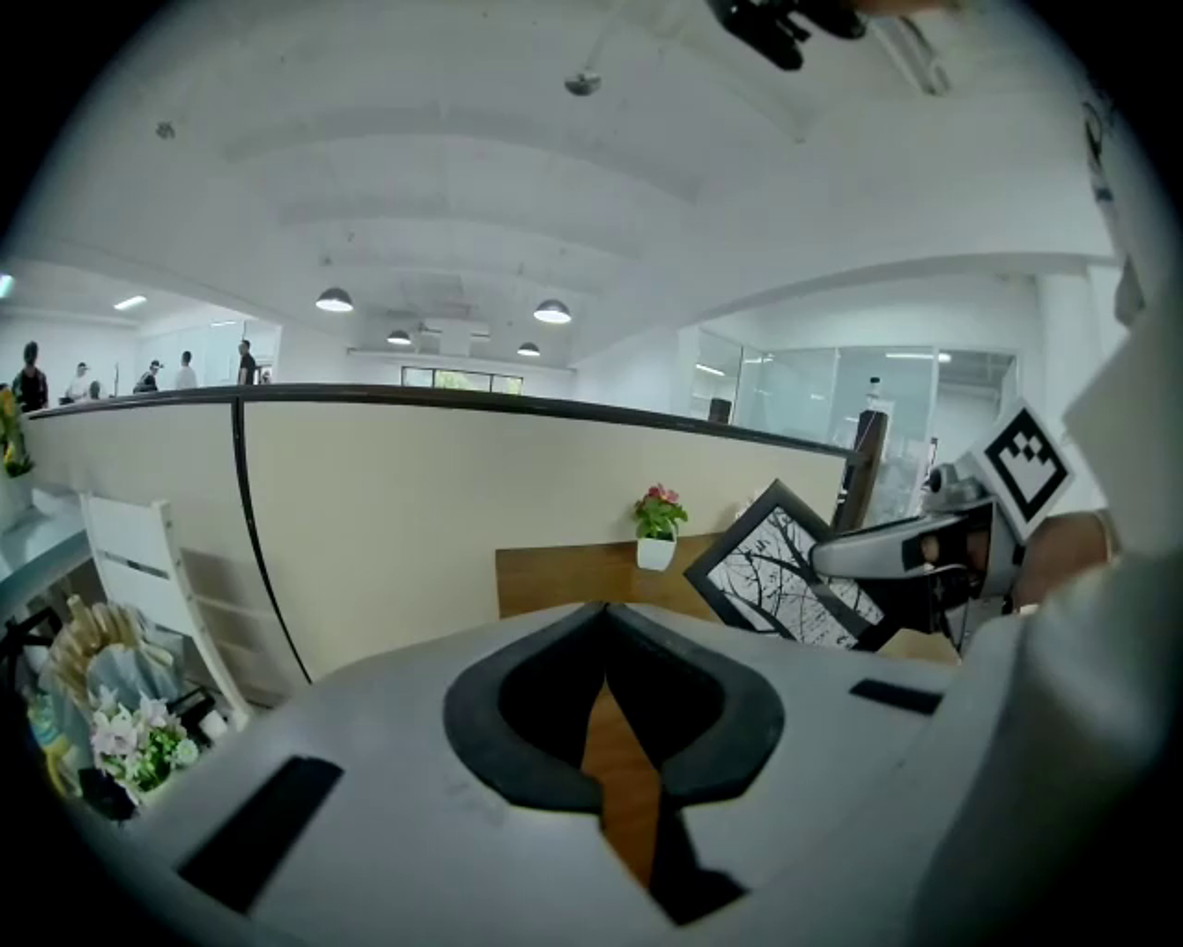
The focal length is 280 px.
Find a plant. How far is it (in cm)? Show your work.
Position in the image: (658, 511)
Edge pixels: (657, 537), (664, 486)
Size in pixels = √((664 - 657)² + (537 - 486)²) = 51 px
Physical size ≈ 9.5 cm
Distance = focal length · physical size / size in pixels = 280 · 9.5 / 51 = 52.2 cm
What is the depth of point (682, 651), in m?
0.067
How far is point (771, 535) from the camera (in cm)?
20.3
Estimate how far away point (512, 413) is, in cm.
46.5
